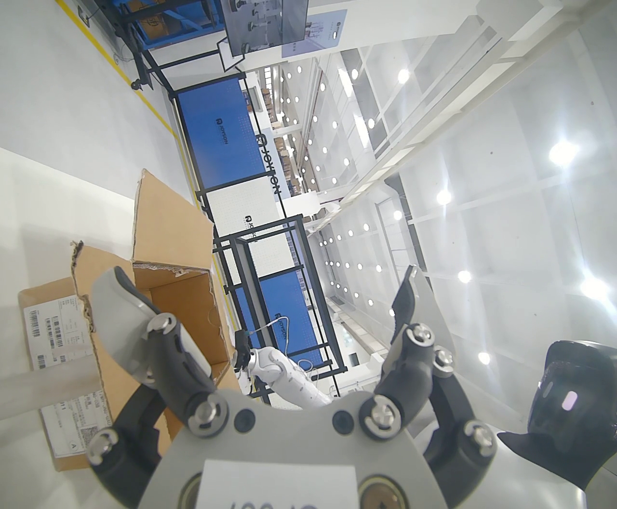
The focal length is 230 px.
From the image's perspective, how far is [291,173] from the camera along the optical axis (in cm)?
631.1

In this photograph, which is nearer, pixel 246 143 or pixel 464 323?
pixel 246 143

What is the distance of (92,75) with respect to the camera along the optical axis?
149.6 centimetres

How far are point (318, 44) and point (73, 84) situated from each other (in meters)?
3.09

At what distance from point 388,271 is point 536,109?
4.19 meters

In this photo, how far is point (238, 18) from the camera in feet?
6.48

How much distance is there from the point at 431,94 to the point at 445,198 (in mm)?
1976

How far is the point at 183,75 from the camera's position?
3.02m

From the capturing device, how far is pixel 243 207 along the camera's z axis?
10.705ft

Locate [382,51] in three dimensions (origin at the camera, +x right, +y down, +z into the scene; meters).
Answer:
(1.647, -3.889, 4.090)

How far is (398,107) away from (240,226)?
4.04m

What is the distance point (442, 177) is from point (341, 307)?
4341mm

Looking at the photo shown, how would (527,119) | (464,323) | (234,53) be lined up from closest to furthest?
(234,53) → (527,119) → (464,323)

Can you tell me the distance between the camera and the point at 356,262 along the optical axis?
693.2 centimetres

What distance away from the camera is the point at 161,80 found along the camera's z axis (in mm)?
2899

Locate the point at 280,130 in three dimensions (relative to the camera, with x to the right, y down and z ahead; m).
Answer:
(-0.361, -3.276, 5.806)

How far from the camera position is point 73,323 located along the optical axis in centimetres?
25.1

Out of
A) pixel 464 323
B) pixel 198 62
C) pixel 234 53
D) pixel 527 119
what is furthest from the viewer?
pixel 464 323

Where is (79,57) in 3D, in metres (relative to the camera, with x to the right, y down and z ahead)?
(-1.467, -1.375, 1.383)

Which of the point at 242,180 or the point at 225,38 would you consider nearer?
the point at 225,38

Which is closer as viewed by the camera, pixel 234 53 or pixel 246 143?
pixel 234 53

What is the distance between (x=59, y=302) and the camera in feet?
0.82

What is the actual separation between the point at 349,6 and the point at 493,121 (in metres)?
3.25
